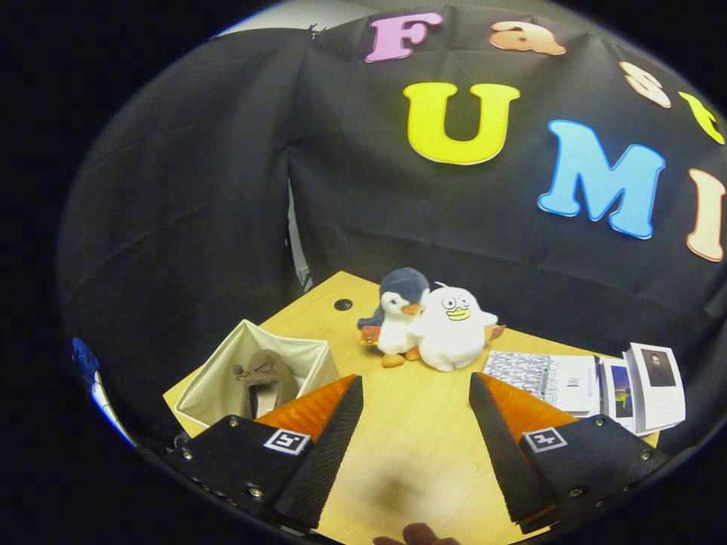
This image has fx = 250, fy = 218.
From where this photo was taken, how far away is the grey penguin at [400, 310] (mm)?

446 millimeters, roughly.

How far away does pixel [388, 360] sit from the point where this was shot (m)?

0.493 meters, roughly.

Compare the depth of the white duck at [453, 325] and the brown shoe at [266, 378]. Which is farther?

It would be the white duck.

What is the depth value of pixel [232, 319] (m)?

Close to 0.951 meters.

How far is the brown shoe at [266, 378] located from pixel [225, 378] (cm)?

Straight line: 10.2 centimeters.

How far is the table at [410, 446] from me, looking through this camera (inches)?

The depth is 12.8 inches.

